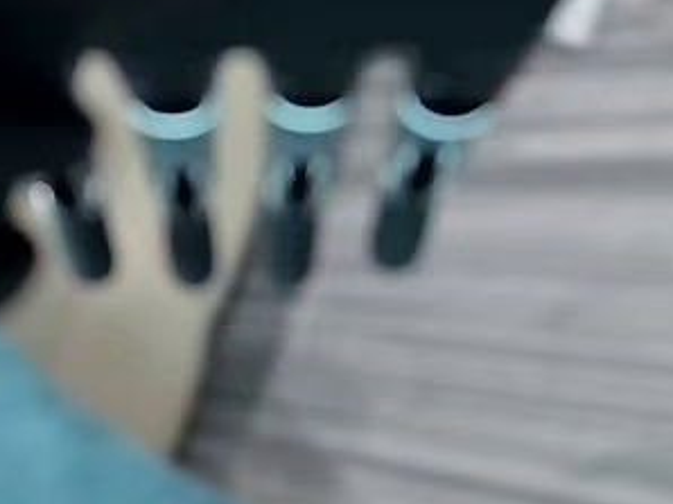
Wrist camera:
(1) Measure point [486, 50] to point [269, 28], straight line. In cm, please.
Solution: 3
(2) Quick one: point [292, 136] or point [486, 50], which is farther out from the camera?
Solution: point [292, 136]
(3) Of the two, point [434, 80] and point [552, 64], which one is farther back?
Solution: point [552, 64]
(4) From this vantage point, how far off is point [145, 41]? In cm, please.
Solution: 8
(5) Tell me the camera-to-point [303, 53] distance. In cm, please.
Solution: 9
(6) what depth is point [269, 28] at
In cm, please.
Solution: 8
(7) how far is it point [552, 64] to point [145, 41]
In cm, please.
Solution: 72
